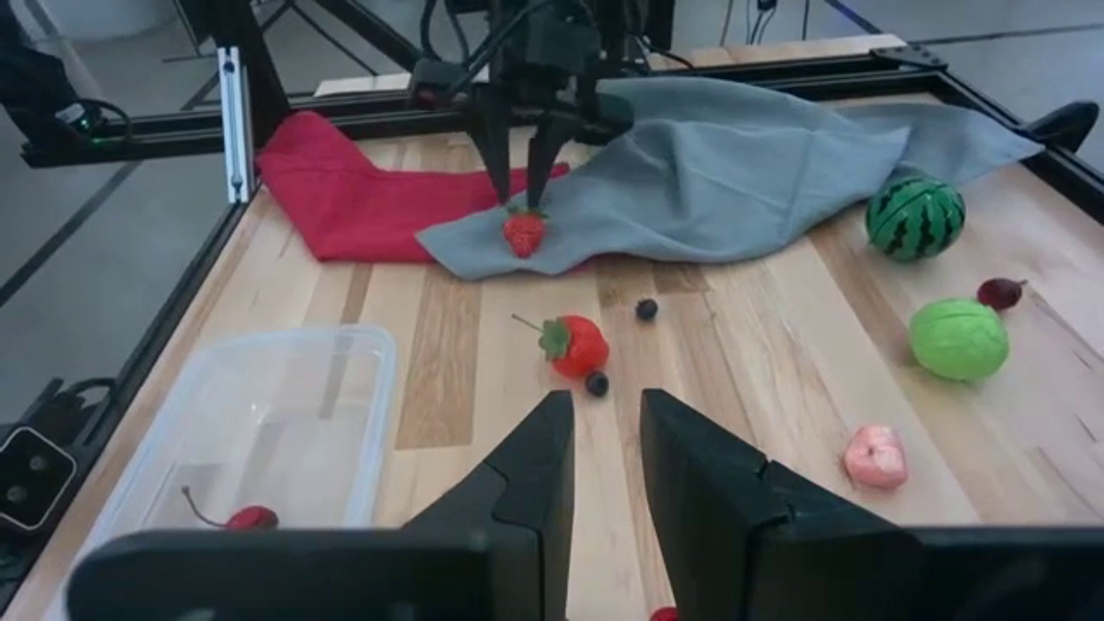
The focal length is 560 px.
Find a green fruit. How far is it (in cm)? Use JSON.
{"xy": [958, 338], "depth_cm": 32.4}
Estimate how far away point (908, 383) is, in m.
0.344
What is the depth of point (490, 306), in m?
0.415
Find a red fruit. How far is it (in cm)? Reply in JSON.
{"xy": [577, 344], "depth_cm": 34.5}
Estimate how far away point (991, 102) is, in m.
0.553
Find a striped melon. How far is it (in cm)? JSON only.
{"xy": [915, 214], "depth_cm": 38.5}
